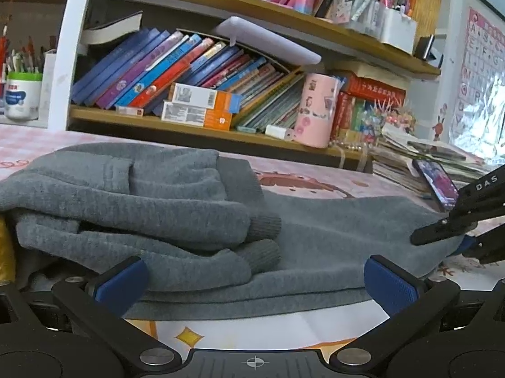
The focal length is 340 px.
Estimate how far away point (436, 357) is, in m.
0.054
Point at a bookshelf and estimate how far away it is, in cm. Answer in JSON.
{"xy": [256, 132], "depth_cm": 76.2}
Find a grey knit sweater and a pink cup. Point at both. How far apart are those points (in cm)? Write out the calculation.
Grey knit sweater: pixel (166, 222), depth ≈ 15.7 cm
Pink cup: pixel (317, 110), depth ≈ 72.3 cm
Difference across the image ≈ 24.4 cm
Depth difference = 72.3 − 15.7 = 56.6 cm
Total distance = √(difference across the image² + depth difference²) = √(24.4² + 56.6²) = 61.6 cm
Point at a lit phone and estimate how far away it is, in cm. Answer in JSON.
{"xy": [438, 181], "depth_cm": 59.1}
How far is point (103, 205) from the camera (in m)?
0.139
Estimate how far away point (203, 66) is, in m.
0.701
